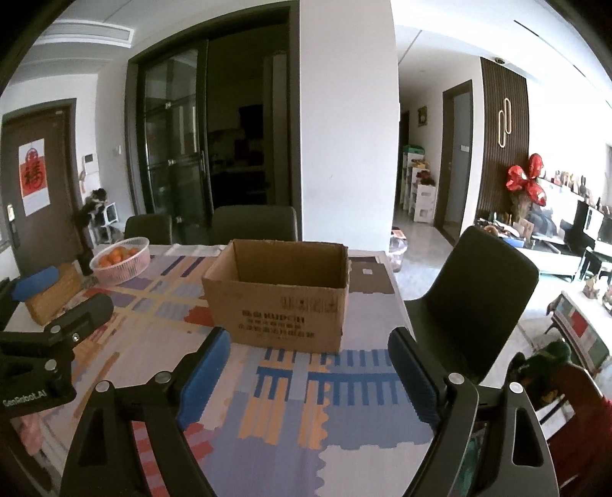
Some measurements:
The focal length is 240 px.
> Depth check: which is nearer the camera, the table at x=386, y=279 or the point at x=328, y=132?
The table at x=386, y=279.
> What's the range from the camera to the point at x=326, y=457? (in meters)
~0.23 m.
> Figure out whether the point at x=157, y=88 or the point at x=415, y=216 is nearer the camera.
The point at x=157, y=88.
